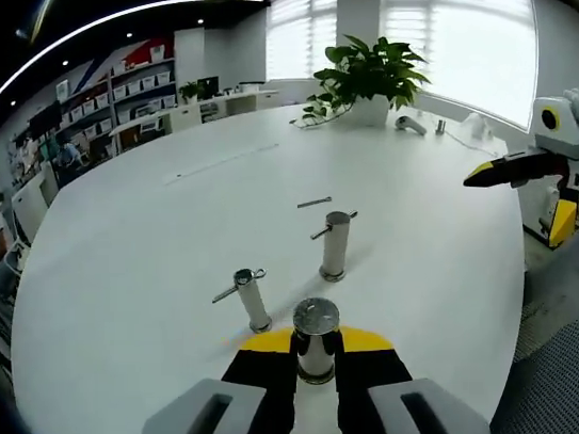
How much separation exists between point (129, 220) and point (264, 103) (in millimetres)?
3077

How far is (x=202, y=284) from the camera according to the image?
203 millimetres

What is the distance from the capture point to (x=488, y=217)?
0.879 ft

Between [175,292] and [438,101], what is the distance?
8.070 ft

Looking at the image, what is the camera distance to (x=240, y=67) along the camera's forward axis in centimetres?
402.5

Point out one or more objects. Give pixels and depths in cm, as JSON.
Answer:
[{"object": "plant", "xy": [369, 74], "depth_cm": 60.8}, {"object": "held pin", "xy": [317, 334], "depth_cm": 8.0}]

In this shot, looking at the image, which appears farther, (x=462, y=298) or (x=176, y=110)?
(x=176, y=110)

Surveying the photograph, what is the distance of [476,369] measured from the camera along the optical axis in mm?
101

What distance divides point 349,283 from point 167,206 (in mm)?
300

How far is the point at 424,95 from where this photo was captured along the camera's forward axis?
1744 millimetres

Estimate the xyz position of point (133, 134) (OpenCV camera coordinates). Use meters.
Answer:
(-3.127, -1.655, 3.483)

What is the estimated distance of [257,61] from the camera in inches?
141.27

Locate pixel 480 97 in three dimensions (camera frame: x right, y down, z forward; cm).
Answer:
(174.2, -118.6, 132.0)

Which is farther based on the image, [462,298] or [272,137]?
[272,137]

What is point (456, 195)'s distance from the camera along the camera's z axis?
32.4 cm

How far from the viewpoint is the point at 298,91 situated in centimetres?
314.1

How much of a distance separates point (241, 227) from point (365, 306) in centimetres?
17.1
